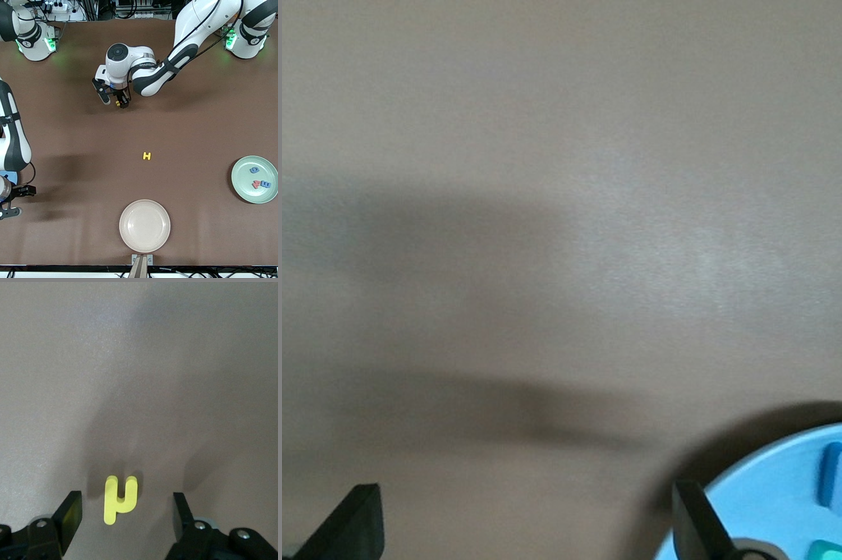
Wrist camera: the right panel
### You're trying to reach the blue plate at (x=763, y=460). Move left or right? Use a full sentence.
The blue plate at (x=763, y=460) is positioned to the gripper's right.

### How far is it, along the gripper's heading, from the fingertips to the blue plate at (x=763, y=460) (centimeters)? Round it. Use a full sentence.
The gripper's remaining advance to be level with the blue plate at (x=763, y=460) is 4 centimeters.

